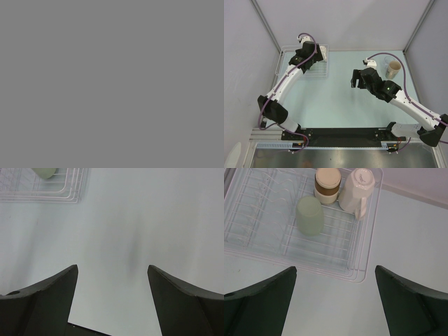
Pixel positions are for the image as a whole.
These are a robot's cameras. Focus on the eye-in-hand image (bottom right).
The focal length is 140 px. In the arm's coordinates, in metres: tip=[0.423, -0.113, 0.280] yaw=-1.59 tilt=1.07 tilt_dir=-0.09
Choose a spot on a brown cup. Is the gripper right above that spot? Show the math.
Brown cup: at (327, 183)
Spot straight below the gripper: (324, 275)
Offset right in the picture ≈ -0.002 m
Offset up in the picture ≈ 0.223 m
Picture right, in the arm's axes = (cos(yaw), sin(yaw)) = (cos(-1.59), sin(-1.59)) = (-0.019, -1.000)
Picture up, in the arm's axes = (-sin(yaw), cos(yaw)) = (1.000, -0.019)
Move = offset right * picture right + offset up * picture up = -0.002 * (-0.019, -1.000) + 0.223 * (1.000, -0.019) = (0.223, -0.002) m
Target = tip + move = (0.423, -0.113) + (0.223, -0.002) = (0.646, -0.115) m
Length of the move = sqrt(0.223^2 + (-0.002)^2) = 0.223 m
Lined up (within 0.02 m)? 0.223 >= 0.02, so no
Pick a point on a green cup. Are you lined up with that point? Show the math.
Green cup: at (309, 215)
Spot straight below the gripper: (324, 275)
Offset right in the picture ≈ -0.040 m
Offset up in the picture ≈ 0.127 m
Picture right, in the arm's axes = (cos(yaw), sin(yaw)) = (cos(-1.59), sin(-1.59)) = (-0.019, -1.000)
Picture up, in the arm's axes = (-sin(yaw), cos(yaw)) = (1.000, -0.019)
Move = offset right * picture right + offset up * picture up = -0.040 * (-0.019, -1.000) + 0.127 * (1.000, -0.019) = (0.128, 0.038) m
Target = tip + move = (0.423, -0.113) + (0.128, 0.038) = (0.551, -0.075) m
Length of the move = sqrt(0.128^2 + 0.038^2) = 0.134 m
Lined up (within 0.02 m)? 0.134 >= 0.02, so no
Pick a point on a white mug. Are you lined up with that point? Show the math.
White mug: at (357, 191)
Spot straight below the gripper: (324, 275)
Offset right in the picture ≈ 0.071 m
Offset up in the picture ≈ 0.201 m
Picture right, in the arm's axes = (cos(yaw), sin(yaw)) = (cos(-1.59), sin(-1.59)) = (-0.019, -1.000)
Picture up, in the arm's axes = (-sin(yaw), cos(yaw)) = (1.000, -0.019)
Move = offset right * picture right + offset up * picture up = 0.071 * (-0.019, -1.000) + 0.201 * (1.000, -0.019) = (0.200, -0.075) m
Target = tip + move = (0.423, -0.113) + (0.200, -0.075) = (0.623, -0.188) m
Length of the move = sqrt(0.200^2 + (-0.075)^2) = 0.214 m
Lined up (within 0.02 m)? 0.214 >= 0.02, so no
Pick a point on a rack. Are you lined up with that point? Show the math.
Rack: at (361, 277)
Spot straight below the gripper: (324, 275)
Offset right in the picture ≈ 0.113 m
Offset up in the picture ≈ -0.006 m
Picture right, in the arm's axes = (cos(yaw), sin(yaw)) = (cos(-1.59), sin(-1.59)) = (-0.019, -1.000)
Picture up, in the arm's axes = (-sin(yaw), cos(yaw)) = (1.000, -0.019)
Move = offset right * picture right + offset up * picture up = 0.113 * (-0.019, -1.000) + (-0.006) * (1.000, -0.019) = (-0.008, -0.113) m
Target = tip + move = (0.423, -0.113) + (-0.008, -0.113) = (0.415, -0.226) m
Length of the move = sqrt((-0.008)^2 + (-0.113)^2) = 0.113 m
Lined up (within 0.02 m)? 0.113 >= 0.02, so no
